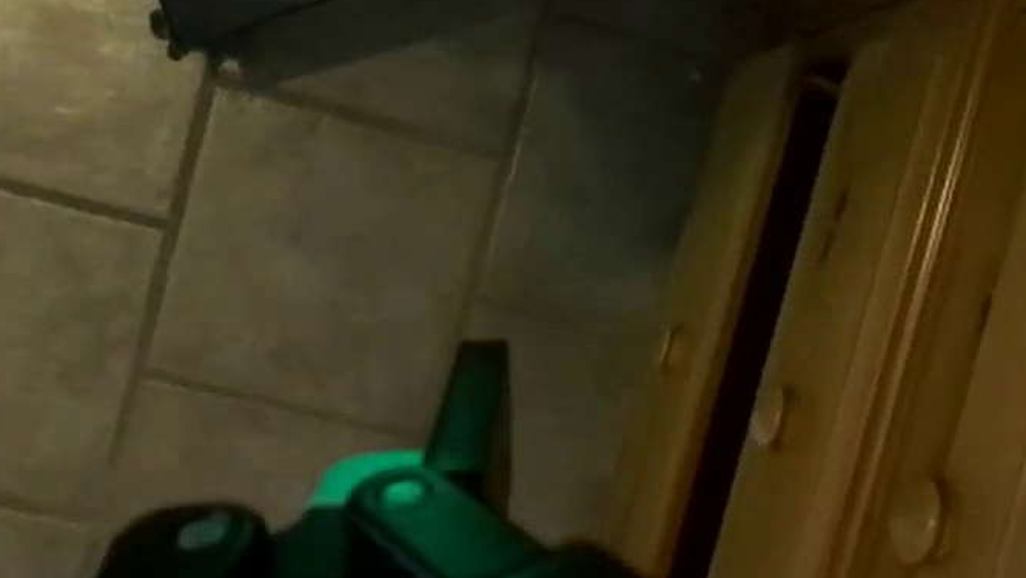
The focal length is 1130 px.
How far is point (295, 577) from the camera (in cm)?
11.2
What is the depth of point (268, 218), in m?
1.141
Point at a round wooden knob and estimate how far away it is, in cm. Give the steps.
Pixel: (923, 507)
Endpoints: (921, 481), (921, 563)
Size in pixels = 563 - 481 = 82 px
Actual size ≈ 3.9 cm
Distance from the camera = focal length * actual size / size in pixels = 1130 * 3.9 / 82 = 53.7 cm
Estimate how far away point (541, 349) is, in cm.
119.4
